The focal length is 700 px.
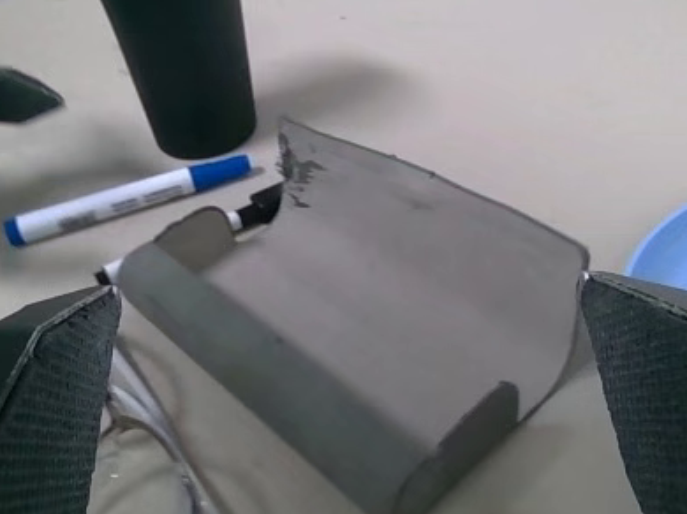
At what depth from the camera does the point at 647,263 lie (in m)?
0.247

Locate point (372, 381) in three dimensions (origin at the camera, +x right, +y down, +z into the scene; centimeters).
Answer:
(1.0, 4.3, 24.1)

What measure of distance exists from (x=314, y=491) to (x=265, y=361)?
4.8cm

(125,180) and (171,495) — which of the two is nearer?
(171,495)

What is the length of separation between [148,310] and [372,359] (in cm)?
9.0

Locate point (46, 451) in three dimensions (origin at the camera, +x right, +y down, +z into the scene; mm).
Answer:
(-31, 20, 70)

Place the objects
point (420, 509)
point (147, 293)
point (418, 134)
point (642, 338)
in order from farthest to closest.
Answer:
point (418, 134)
point (147, 293)
point (420, 509)
point (642, 338)

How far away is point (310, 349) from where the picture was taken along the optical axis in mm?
255

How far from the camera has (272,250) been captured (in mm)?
306

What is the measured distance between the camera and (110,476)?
21.9cm

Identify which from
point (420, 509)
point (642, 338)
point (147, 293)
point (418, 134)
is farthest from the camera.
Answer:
point (418, 134)

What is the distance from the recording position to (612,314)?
9.6cm

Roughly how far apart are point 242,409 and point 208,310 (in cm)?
4.0

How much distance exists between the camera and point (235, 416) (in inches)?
9.19

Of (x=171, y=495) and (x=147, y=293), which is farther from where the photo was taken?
(x=147, y=293)

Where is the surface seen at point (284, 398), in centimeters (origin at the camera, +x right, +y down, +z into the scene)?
(-1.9, 4.6, 22.5)

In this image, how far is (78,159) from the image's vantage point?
39.5 centimetres

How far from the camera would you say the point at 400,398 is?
0.234 metres

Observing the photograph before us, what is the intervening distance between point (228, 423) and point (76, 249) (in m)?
0.142

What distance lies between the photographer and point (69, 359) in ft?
0.260

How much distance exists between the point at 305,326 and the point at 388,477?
0.271 ft

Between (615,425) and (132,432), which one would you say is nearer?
(615,425)
